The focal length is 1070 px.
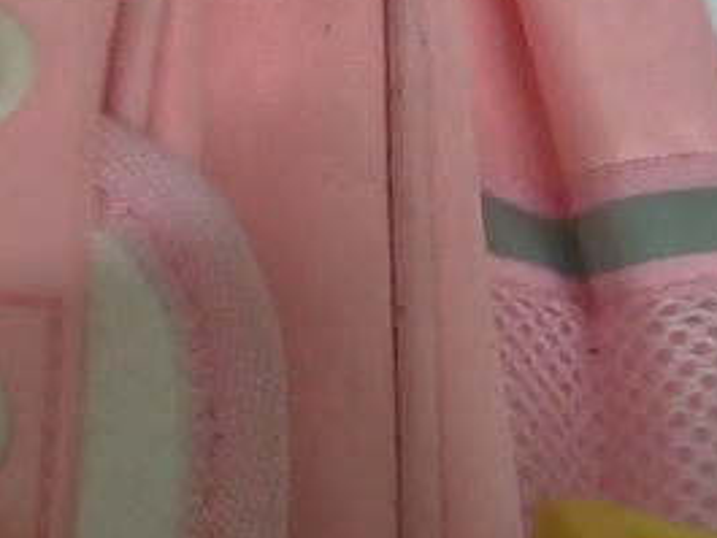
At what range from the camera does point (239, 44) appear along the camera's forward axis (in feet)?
0.388

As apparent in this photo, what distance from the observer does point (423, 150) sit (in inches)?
4.63

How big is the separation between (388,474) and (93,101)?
4.7 cm

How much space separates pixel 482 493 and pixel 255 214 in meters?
0.036

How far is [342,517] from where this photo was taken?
10.9cm

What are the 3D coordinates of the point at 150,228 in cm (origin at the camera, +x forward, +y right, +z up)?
(10.1, -2.0, 0.4)

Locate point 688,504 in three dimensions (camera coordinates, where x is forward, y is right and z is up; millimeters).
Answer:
(126, 36, -26)

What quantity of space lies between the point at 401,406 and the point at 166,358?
0.084ft

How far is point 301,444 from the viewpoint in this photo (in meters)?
0.109

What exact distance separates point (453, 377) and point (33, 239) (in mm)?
45

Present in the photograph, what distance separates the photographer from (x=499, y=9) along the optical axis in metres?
0.140

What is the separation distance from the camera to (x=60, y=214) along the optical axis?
0.098 meters

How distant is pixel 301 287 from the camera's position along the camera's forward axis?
11.2cm

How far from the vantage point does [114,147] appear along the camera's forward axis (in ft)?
0.334

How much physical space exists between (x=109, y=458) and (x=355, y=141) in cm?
4.3

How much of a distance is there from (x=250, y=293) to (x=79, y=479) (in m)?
0.024

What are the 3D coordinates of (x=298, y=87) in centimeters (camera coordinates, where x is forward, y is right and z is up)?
(11.7, -0.7, 2.0)

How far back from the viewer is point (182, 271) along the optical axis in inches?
3.99
